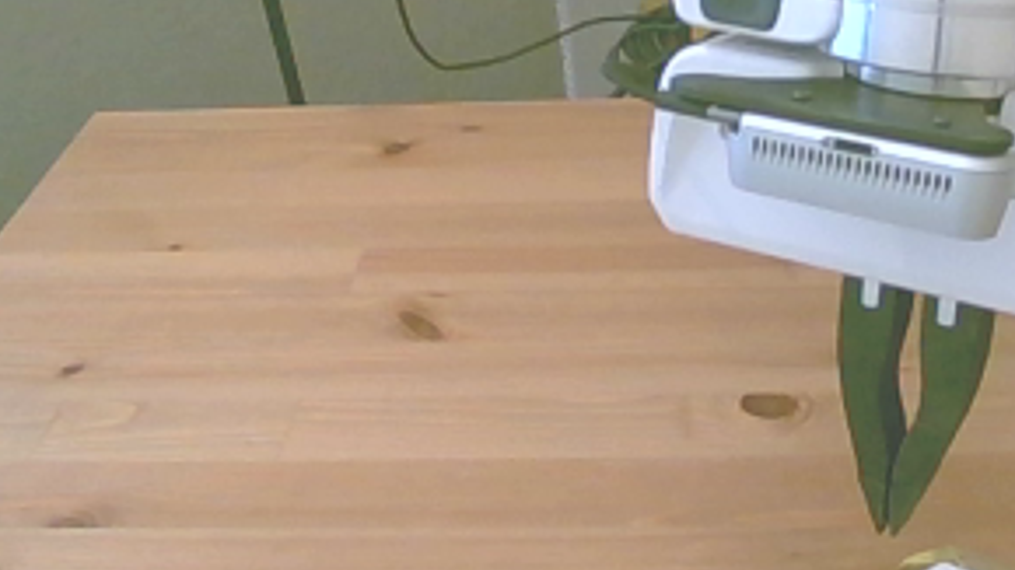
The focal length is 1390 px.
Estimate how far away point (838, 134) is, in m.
0.463
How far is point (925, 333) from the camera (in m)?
0.470
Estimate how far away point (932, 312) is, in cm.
46.7
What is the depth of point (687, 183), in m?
0.493
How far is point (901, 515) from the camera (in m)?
0.493
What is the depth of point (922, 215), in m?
0.452
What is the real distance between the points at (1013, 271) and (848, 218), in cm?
5.8
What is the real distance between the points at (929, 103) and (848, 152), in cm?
4.2
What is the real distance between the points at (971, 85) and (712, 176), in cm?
10.4
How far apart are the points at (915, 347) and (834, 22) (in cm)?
12.0
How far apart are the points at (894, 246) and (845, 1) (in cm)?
8.7
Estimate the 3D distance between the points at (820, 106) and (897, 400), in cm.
11.2
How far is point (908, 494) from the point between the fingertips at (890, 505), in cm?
1.9
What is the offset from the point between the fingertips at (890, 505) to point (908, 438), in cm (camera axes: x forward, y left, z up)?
-2.3, -0.3, 2.8
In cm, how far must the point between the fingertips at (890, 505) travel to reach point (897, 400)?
4.2
